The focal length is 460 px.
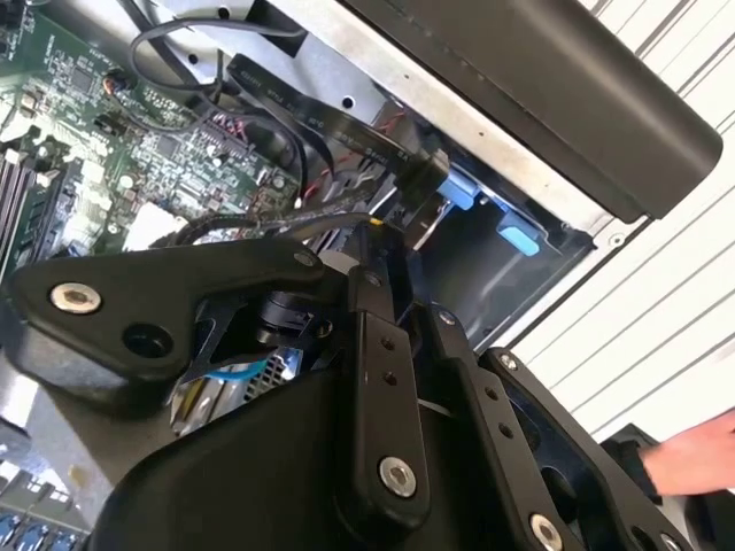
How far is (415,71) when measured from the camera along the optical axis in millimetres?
130

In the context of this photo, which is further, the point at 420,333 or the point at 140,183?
the point at 140,183

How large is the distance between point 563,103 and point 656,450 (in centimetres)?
65.7

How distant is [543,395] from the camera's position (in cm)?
11.2

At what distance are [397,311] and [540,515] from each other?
69mm

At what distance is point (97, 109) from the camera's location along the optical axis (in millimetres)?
285

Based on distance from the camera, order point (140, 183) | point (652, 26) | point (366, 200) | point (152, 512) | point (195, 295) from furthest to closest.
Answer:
point (140, 183) > point (652, 26) > point (366, 200) > point (195, 295) > point (152, 512)

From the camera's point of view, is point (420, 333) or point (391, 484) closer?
point (391, 484)

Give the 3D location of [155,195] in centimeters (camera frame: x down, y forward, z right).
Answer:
(-5.4, 31.2, -14.5)

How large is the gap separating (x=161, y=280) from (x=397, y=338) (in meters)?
0.048

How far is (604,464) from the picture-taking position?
9.5cm

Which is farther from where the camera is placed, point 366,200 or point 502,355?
point 366,200

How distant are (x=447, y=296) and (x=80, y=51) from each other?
26.0cm

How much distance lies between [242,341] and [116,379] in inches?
1.66

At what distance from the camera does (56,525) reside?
33.5cm

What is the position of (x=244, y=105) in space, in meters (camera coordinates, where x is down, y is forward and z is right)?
(-0.103, 0.278, -0.075)

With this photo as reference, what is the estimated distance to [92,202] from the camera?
31.7 centimetres

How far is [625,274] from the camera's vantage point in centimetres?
34.8

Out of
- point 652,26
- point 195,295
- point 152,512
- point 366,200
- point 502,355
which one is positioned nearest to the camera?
point 152,512

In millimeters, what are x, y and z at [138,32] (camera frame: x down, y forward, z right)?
(-146, 272, -138)

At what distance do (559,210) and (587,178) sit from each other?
0.013 meters

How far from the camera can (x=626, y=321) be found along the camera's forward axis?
14.54 inches

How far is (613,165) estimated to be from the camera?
14.0 cm
